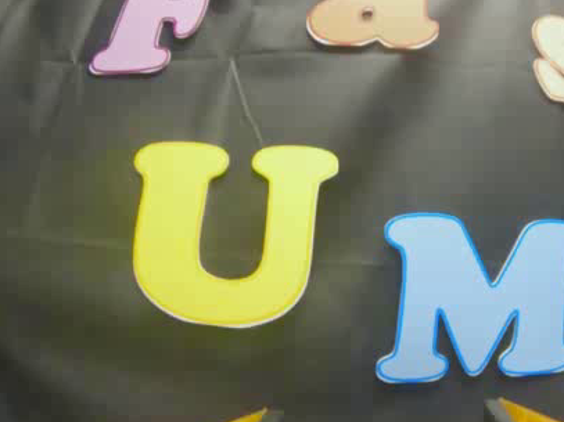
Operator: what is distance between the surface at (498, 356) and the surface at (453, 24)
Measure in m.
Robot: Straight line: 0.730 metres.
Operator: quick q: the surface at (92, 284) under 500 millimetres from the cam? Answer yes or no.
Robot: No
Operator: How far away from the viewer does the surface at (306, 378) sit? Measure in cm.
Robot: About 67.3 centimetres from the camera.
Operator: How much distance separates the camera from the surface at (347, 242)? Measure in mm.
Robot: It's roughly 710 millimetres from the lens.
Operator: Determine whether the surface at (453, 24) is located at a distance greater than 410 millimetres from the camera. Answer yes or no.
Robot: Yes
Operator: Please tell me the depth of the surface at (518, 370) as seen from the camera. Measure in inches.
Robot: It's roughly 24.7 inches from the lens.
